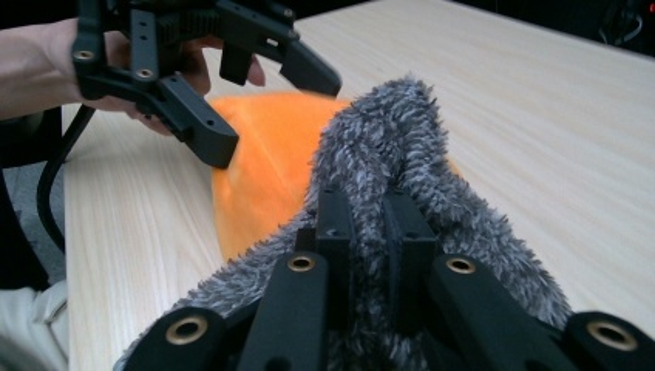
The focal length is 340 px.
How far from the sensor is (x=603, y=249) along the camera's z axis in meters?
0.21

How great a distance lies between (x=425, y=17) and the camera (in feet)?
1.76

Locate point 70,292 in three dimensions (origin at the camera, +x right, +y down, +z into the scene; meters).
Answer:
(-0.161, 0.068, 0.209)

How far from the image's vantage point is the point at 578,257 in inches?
8.09

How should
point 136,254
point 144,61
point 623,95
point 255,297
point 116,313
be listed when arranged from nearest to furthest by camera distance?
point 255,297
point 144,61
point 116,313
point 136,254
point 623,95

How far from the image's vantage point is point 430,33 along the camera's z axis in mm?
486

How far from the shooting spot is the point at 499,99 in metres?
0.34

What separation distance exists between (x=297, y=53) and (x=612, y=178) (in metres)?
0.25

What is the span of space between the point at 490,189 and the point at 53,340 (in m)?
0.36

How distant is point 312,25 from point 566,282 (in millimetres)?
495

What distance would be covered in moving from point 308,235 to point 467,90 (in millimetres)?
337

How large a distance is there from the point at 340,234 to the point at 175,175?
0.832 feet

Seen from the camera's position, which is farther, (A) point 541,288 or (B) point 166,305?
(B) point 166,305

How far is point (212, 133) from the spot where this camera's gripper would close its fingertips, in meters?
0.07

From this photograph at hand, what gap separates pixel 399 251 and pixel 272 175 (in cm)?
6.3

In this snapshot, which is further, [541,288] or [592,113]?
[592,113]

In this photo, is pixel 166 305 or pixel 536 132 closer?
pixel 166 305

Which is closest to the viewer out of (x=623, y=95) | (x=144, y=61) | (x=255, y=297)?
(x=255, y=297)

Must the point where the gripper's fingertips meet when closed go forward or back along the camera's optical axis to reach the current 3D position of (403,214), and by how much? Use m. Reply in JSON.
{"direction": "back", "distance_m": 0.033}

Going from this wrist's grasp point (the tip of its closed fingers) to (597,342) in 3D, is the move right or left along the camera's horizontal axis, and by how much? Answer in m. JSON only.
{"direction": "right", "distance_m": 0.032}

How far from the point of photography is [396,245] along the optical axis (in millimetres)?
72

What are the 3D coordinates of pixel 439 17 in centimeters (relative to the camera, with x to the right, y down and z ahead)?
(17.9, -26.7, 53.3)

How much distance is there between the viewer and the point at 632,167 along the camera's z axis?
0.848ft

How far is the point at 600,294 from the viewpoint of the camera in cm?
18.8

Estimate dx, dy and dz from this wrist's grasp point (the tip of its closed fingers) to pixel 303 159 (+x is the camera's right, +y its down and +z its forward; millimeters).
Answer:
(-17, -16, 12)

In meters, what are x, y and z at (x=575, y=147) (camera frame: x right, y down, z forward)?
(0.210, -0.032, 0.281)

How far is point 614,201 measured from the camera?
0.771ft
